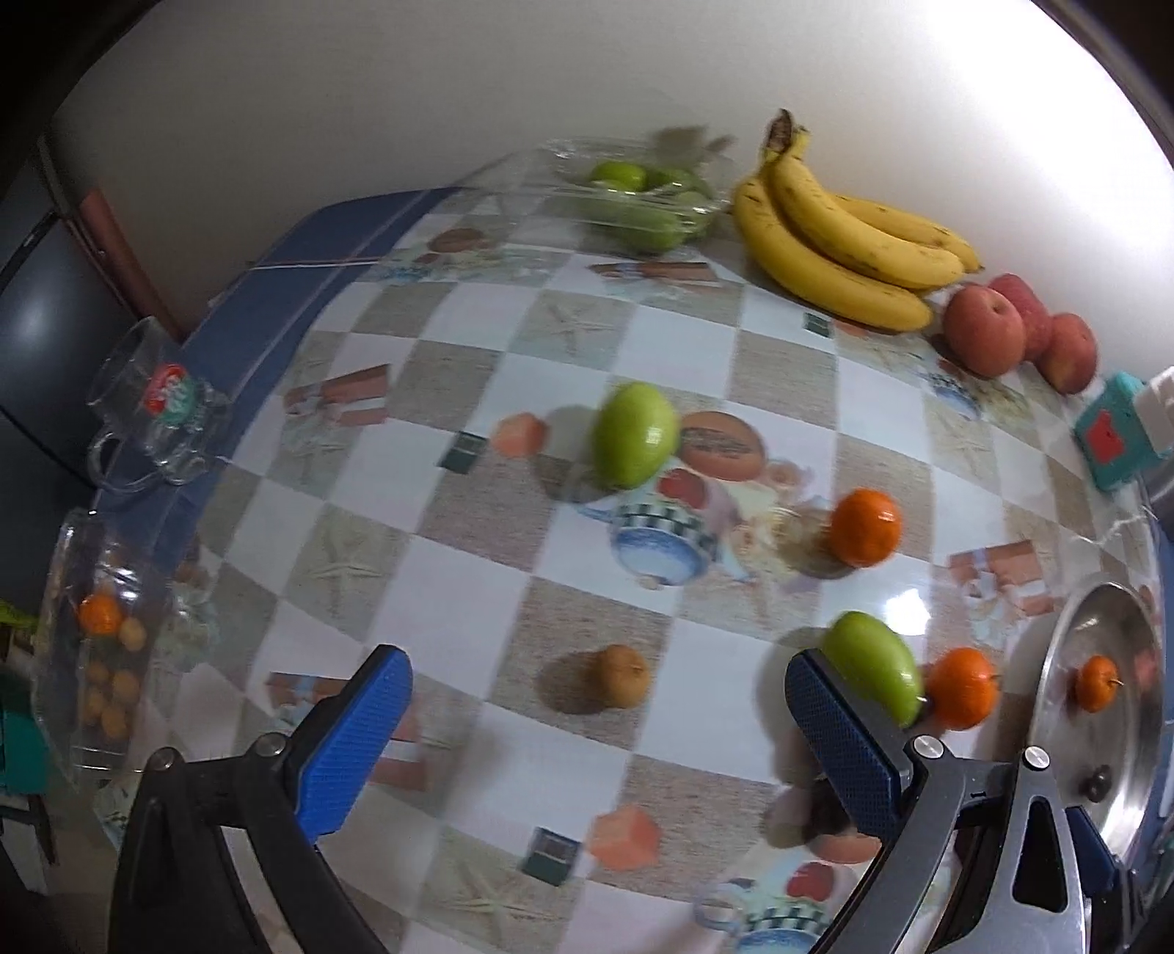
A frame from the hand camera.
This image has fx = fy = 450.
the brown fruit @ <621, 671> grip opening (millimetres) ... 21
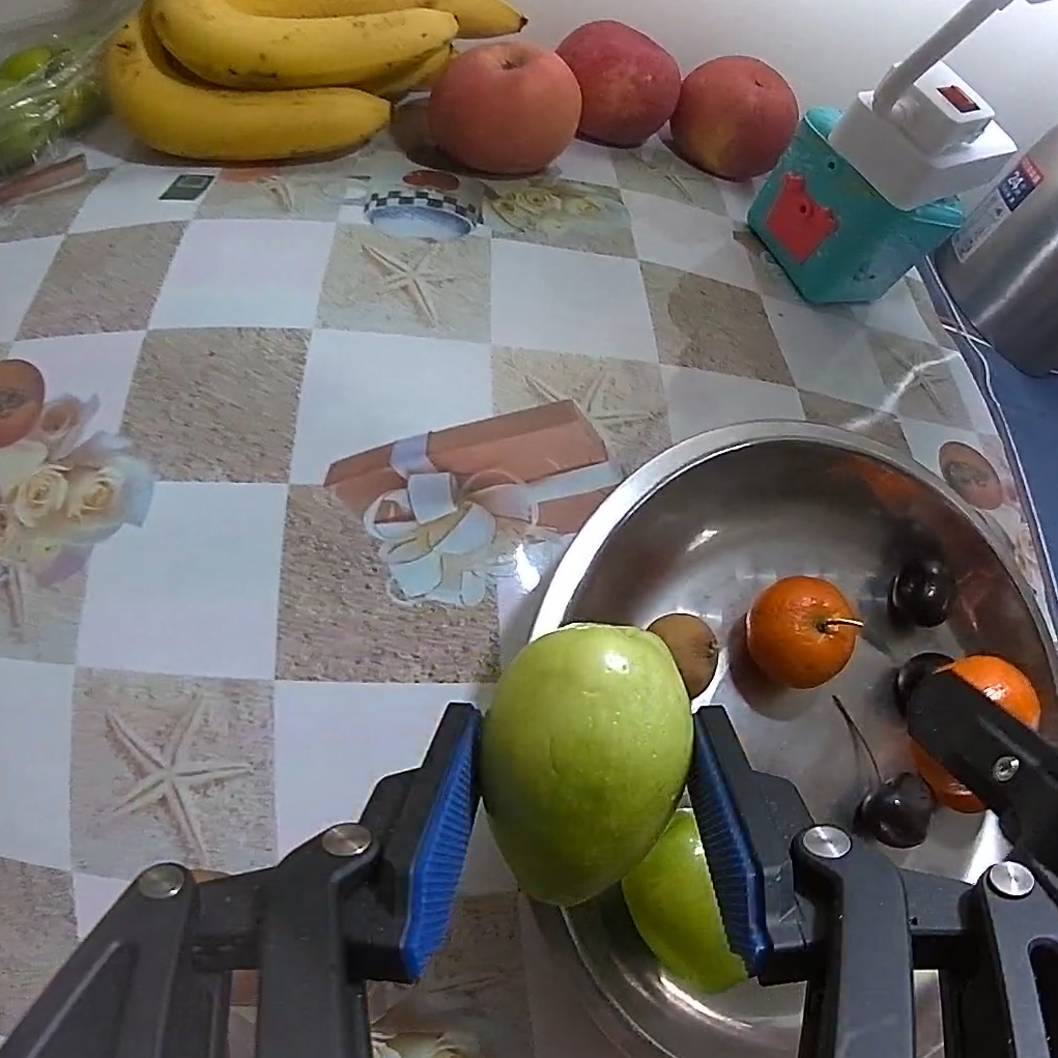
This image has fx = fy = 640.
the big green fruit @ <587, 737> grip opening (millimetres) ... 36
